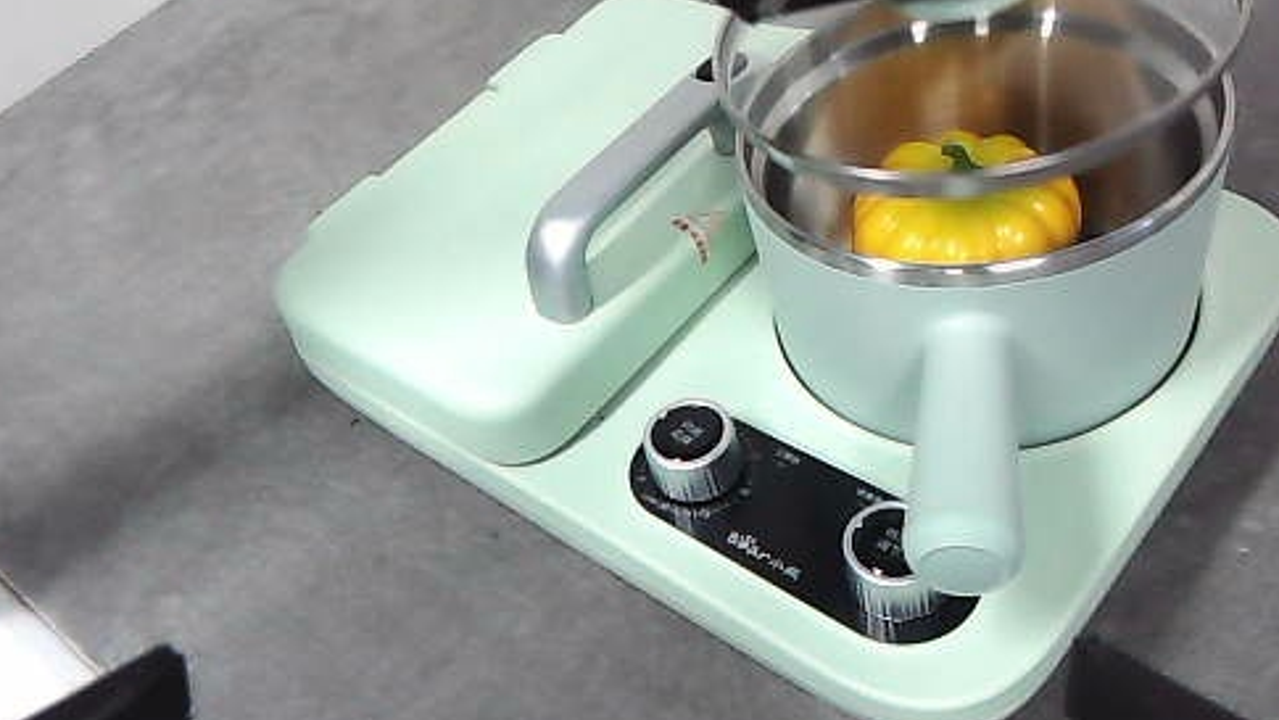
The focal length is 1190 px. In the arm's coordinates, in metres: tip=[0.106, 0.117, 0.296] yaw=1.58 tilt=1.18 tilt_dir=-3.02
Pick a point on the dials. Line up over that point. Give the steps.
Dials: pixel (689, 452)
Where the gripper would land: below the picture
Error right in the picture ~ -0.031 m
Error up in the picture ~ 0.214 m
Picture right, in the arm's axes = (cos(yaw), sin(yaw)) = (cos(1.58), sin(1.58)) = (-0.009, 1.000)
Picture up, in the arm's axes = (-sin(yaw), cos(yaw)) = (-1.000, -0.009)
Move = error right * picture right + error up * picture up = -0.031 * (-0.009, 1.000) + 0.214 * (-1.000, -0.009) = (-0.214, -0.033) m
New position = tip + move = (0.106, 0.117) + (-0.214, -0.033) = (-0.108, 0.084) m
Length of the move = sqrt((-0.214)**2 + (-0.033)**2) = 0.217 m
Lined up already (within 0.02 m)? 0.217 >= 0.02, so no
